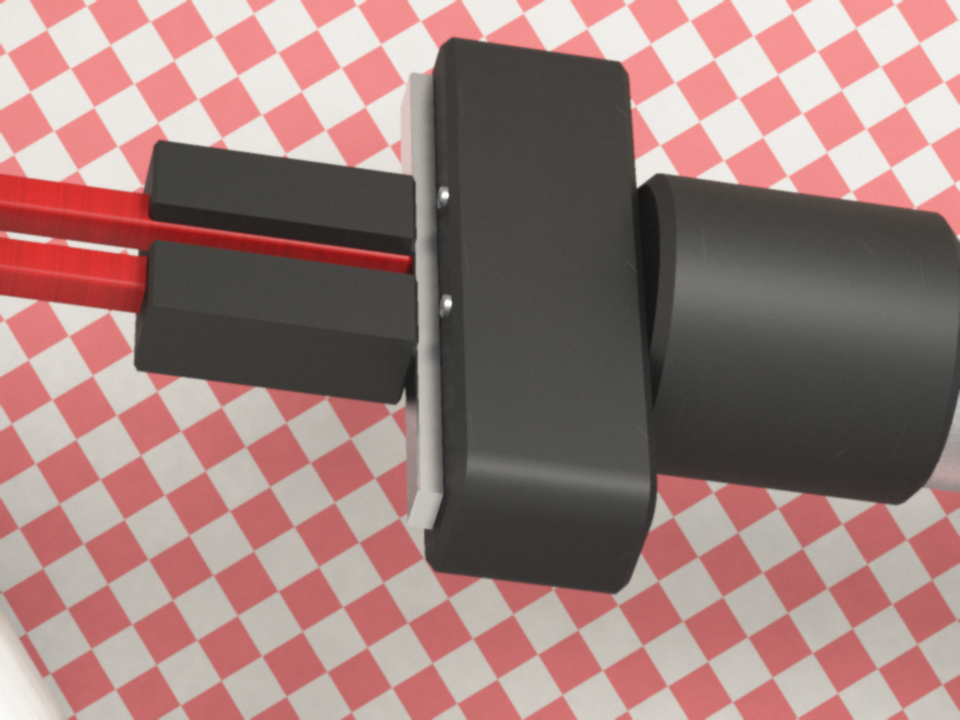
* **lens-to-point 527,39 distance:** 1.135 meters
* **lens-to-point 421,77 distance:** 1.033 meters
* **lens-to-point 433,372 distance:** 0.969 meters
* **lens-to-point 521,98 distance:** 1.018 meters
* **lens-to-point 476,358 distance:** 0.958 meters
